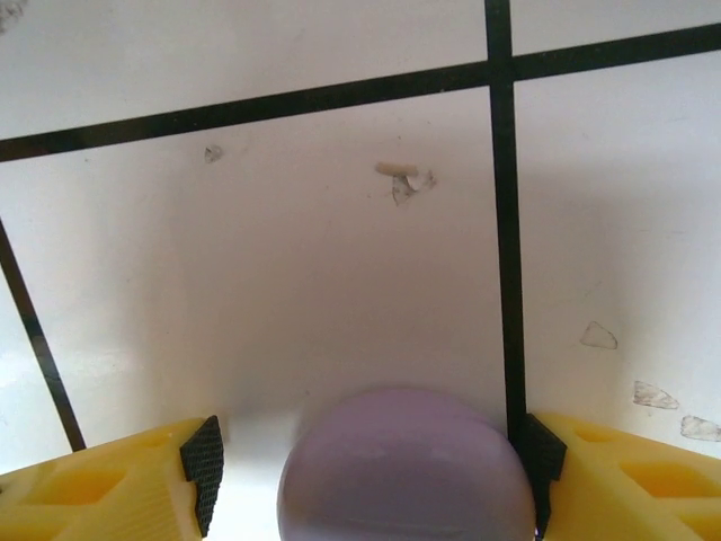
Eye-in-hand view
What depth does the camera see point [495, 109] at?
Roughly 7.5 cm from the viewpoint.

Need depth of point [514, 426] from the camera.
Looks like 9.2 cm.

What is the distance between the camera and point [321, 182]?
It's roughly 8.0 cm from the lens.

